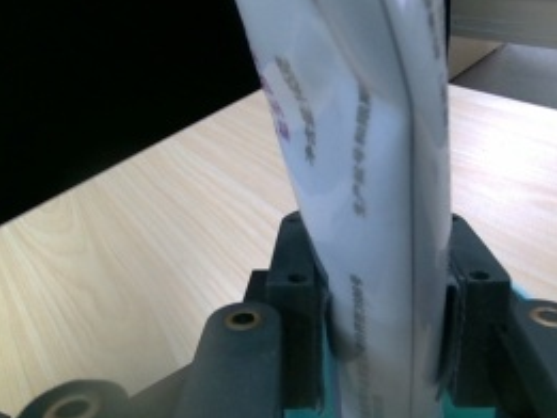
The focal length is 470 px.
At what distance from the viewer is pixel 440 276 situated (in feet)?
0.234

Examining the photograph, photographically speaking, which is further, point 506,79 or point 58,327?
point 506,79

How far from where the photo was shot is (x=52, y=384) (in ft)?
0.914

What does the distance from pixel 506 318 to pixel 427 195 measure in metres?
0.028

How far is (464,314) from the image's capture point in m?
0.074

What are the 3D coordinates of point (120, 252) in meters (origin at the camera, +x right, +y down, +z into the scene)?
(-0.118, 0.033, 0.363)

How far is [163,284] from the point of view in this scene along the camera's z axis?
321mm

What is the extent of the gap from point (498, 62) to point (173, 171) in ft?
6.063

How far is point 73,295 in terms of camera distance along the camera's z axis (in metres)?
0.339

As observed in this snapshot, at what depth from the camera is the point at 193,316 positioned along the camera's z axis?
289mm

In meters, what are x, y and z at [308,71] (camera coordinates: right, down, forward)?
(0.004, -0.018, 0.059)

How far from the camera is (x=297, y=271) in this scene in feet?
0.261

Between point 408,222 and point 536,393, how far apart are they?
28 mm

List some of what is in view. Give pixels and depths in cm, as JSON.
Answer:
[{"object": "white tube", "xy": [368, 175], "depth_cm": 6.0}]

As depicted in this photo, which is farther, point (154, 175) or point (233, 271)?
point (154, 175)

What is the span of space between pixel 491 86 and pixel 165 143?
1.618 metres

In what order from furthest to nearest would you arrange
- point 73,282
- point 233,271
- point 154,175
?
point 154,175
point 73,282
point 233,271

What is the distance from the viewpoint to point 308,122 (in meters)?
0.063
